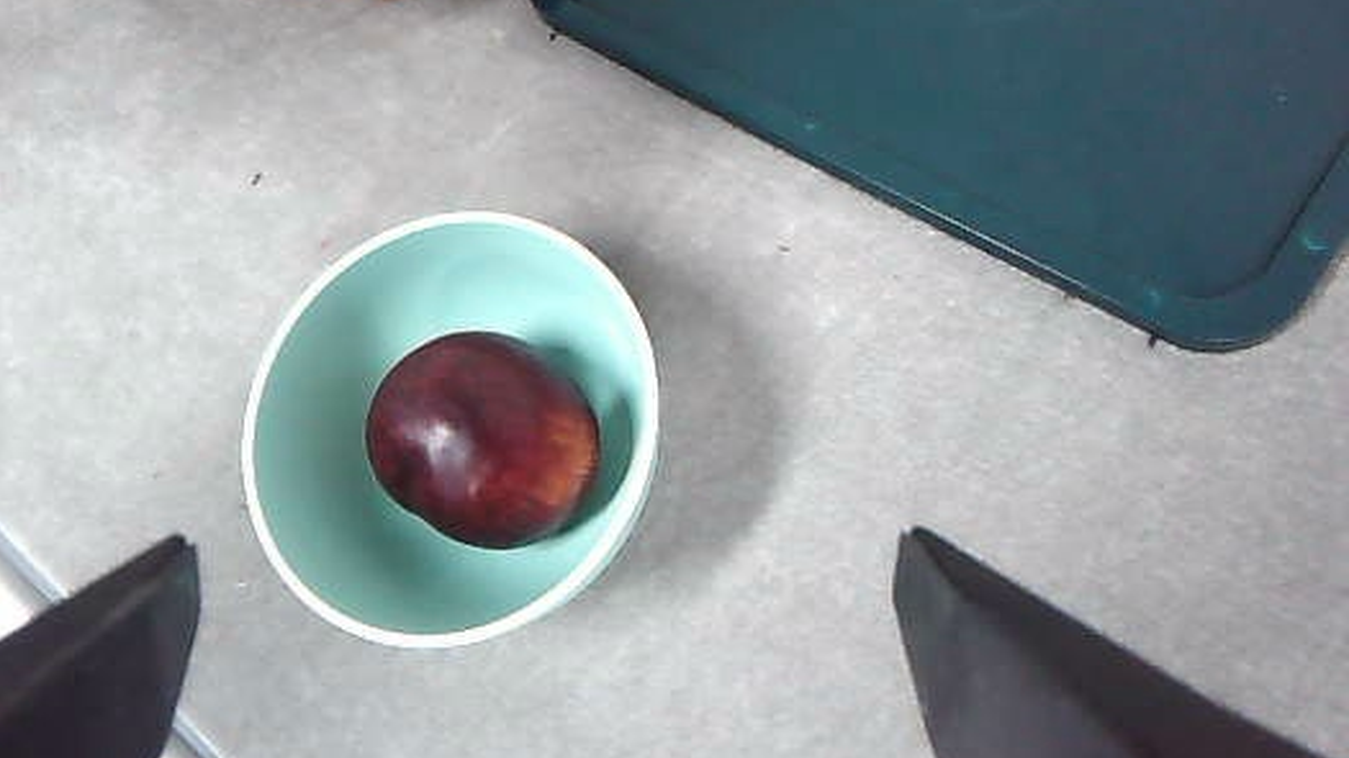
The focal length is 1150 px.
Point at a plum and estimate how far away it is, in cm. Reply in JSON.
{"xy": [481, 435], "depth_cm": 30.4}
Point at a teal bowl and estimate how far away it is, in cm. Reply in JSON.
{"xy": [301, 492], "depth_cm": 33.7}
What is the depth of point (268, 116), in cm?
44.1
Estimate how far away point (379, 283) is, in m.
0.341
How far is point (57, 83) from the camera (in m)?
0.482
